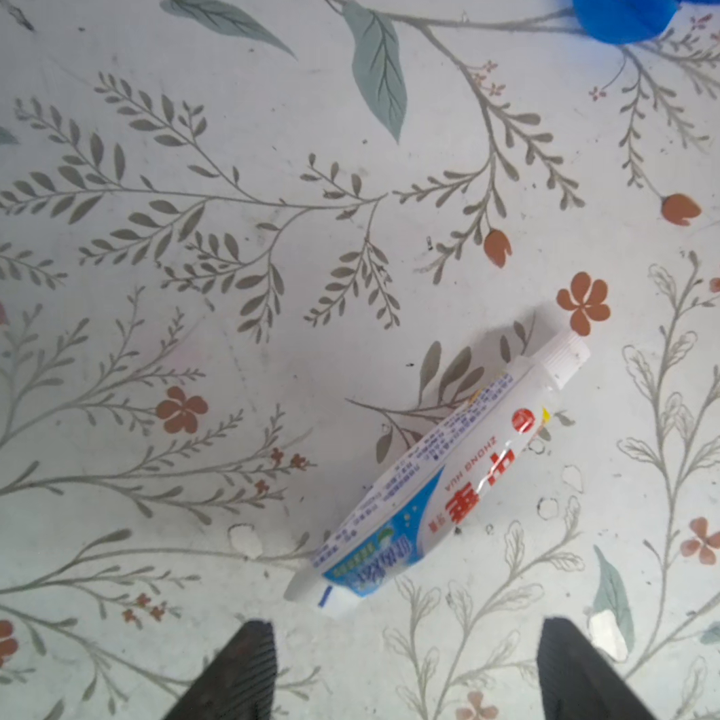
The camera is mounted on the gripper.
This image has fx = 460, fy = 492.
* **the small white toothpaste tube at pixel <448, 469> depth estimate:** 12.4 centimeters.
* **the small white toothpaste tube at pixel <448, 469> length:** 10.5 centimeters.
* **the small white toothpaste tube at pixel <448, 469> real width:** 2.3 centimeters.
